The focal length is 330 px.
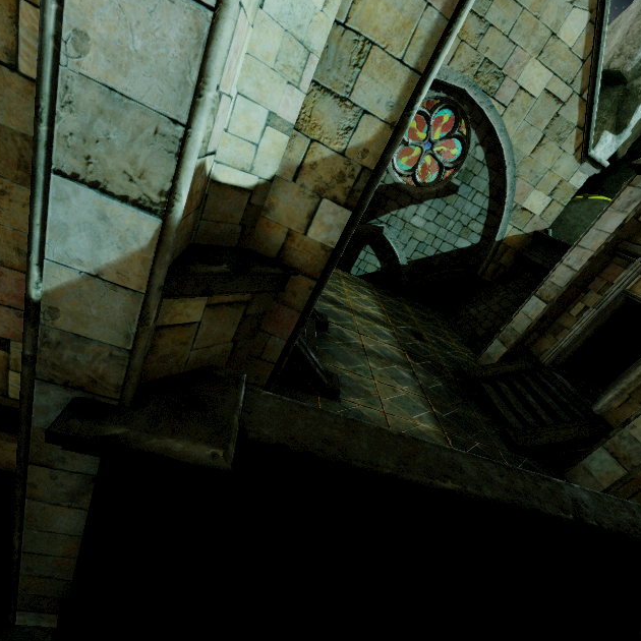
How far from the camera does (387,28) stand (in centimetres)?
262

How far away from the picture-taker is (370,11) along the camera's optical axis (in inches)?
101

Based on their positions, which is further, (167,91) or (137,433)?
(137,433)

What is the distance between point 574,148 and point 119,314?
14.6m

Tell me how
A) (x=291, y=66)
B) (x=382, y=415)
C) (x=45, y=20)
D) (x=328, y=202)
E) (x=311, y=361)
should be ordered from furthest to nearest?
(x=382, y=415), (x=311, y=361), (x=328, y=202), (x=291, y=66), (x=45, y=20)

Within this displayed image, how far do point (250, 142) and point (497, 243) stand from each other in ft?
40.9

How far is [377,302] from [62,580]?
32.3ft

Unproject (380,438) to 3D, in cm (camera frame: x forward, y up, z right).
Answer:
(403, -146, 74)

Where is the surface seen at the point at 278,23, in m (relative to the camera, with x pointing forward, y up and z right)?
(2.31, 2.09, -0.30)

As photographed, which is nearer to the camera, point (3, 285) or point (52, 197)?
point (52, 197)

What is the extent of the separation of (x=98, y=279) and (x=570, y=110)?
1425cm

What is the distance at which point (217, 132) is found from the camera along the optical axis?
7.66 ft

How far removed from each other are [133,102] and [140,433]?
7.65 feet

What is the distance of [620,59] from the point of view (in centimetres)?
1383

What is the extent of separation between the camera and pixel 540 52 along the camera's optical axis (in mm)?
9720

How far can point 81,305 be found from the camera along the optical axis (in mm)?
2297

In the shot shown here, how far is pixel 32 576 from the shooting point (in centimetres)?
406

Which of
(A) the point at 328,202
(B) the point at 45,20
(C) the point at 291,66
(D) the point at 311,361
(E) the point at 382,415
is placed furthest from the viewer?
(E) the point at 382,415

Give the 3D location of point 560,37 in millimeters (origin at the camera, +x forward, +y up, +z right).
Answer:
(9573, 8292, 7021)

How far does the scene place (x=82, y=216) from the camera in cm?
200

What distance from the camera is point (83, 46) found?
1615mm

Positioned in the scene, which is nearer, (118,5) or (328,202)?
(118,5)

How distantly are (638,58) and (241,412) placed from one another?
21.1 m
